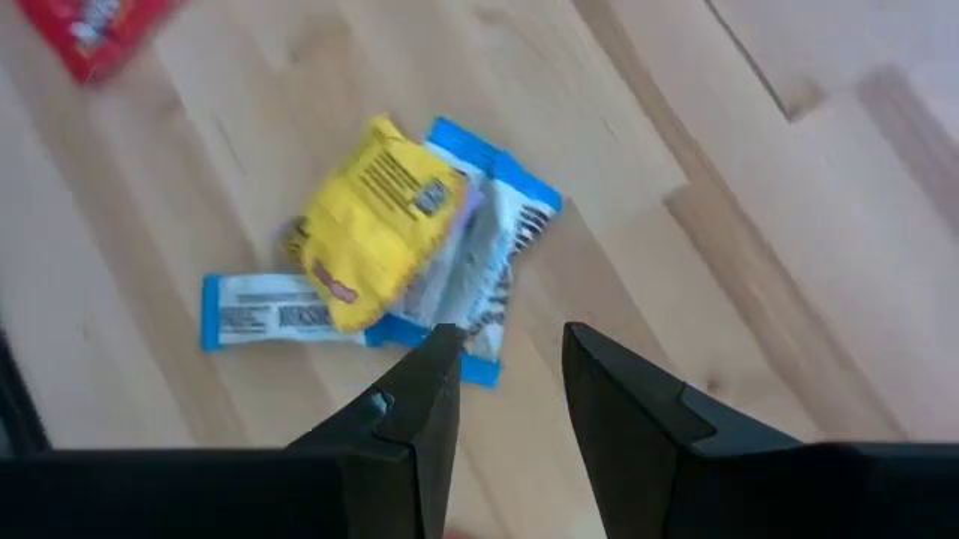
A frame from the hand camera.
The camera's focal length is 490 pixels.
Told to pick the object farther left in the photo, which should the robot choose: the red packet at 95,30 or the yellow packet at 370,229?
The red packet.
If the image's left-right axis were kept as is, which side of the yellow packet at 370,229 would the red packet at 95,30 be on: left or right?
Left.
